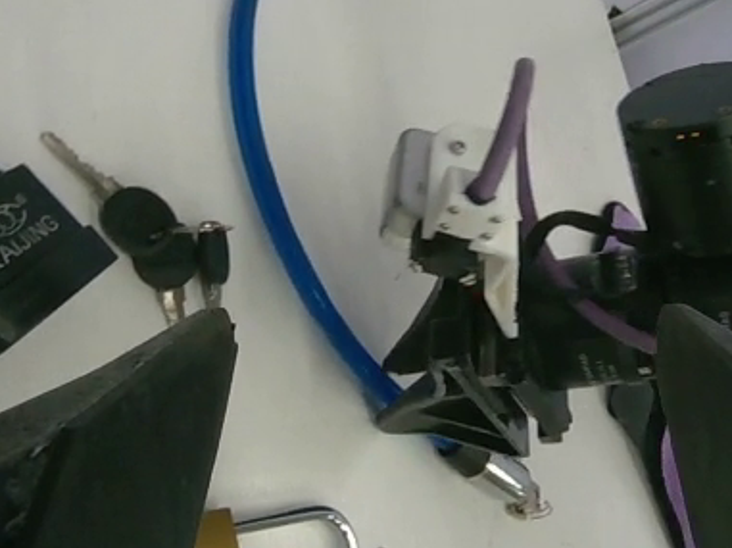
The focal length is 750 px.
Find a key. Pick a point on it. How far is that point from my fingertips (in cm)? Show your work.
Where the fingertips would meet: pixel (441, 318), depth ≈ 14.9 cm
Key: pixel (137, 218), depth ≈ 30.4 cm
Forward = object depth - fingertip depth = 30.4 - 14.9 = 15.5 cm
Right of the fingertips ≈ -12.6 cm
Down from the fingertips ≈ -2.1 cm
Distance = sqrt(forward^2 + right^2 + down^2) = sqrt(15.5^2 + (-12.6)^2 + (-2.1)^2) = 20.1 cm
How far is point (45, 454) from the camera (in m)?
0.080
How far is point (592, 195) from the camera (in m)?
0.714
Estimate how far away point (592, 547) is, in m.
0.509
